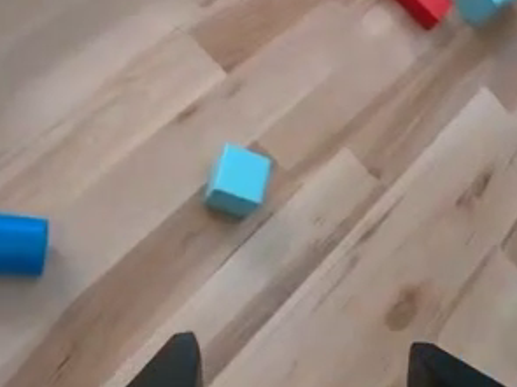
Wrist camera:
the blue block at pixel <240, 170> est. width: 3 centimeters.
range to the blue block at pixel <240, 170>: 33 centimeters.
